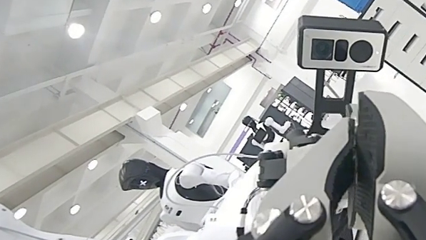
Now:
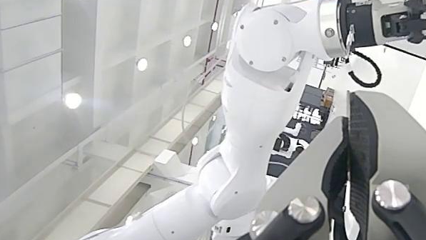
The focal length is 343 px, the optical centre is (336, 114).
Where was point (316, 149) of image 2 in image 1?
moved
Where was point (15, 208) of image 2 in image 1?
out of view
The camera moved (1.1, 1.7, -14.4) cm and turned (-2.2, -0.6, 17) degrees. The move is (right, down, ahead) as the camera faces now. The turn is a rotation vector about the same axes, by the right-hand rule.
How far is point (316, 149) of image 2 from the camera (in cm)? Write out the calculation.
Same point in image 1: it moved, so can't triangulate
Estimated depth ≈ 11.0 cm
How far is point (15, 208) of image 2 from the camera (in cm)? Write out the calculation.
Same point in image 1: out of view, so can't triangulate
Estimated depth ≈ 348.3 cm
